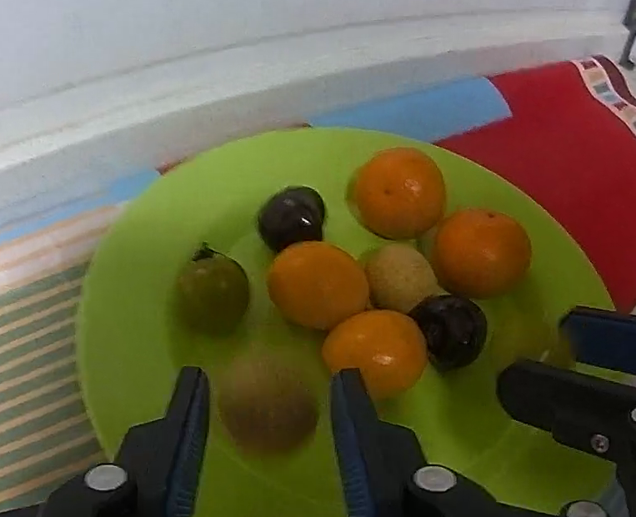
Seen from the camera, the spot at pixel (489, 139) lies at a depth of 30.5 centimeters.
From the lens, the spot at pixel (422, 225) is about 21.6 centimeters away.
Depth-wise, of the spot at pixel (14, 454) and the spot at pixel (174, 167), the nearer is the spot at pixel (14, 454).
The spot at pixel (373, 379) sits 16.2 centimeters from the camera.
